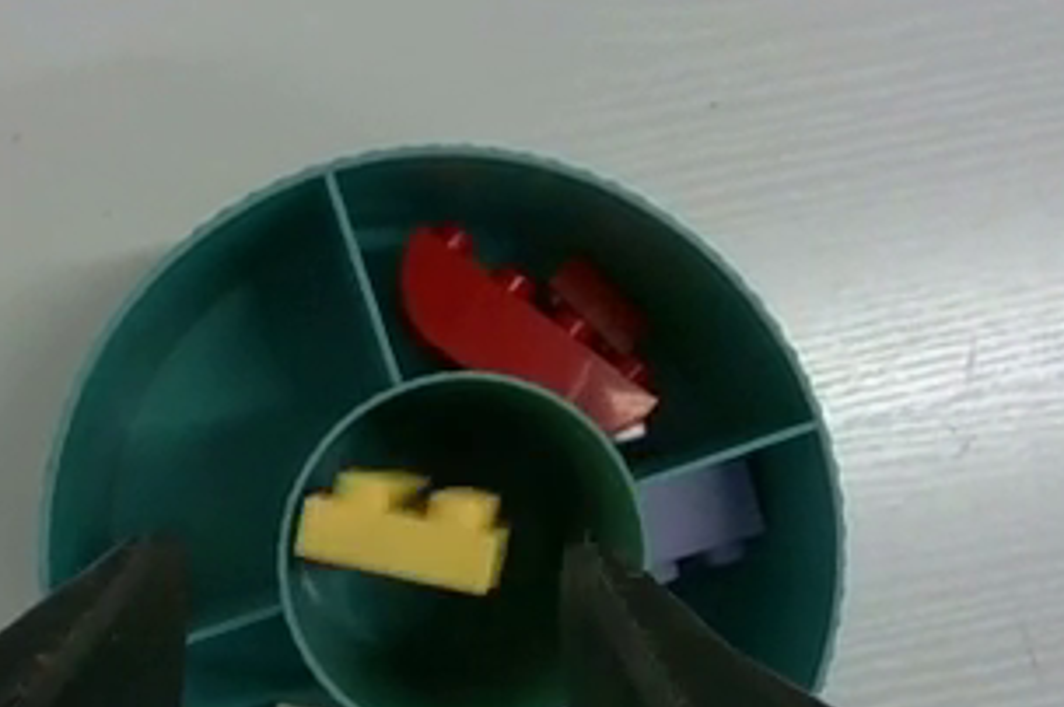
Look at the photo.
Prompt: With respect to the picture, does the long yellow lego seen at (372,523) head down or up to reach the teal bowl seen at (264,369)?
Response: up

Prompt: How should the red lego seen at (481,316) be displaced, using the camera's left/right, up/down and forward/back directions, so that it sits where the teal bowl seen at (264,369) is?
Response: 49 mm left, 10 mm down, 32 mm forward

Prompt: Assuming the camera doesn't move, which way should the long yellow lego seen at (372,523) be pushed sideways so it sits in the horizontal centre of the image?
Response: right

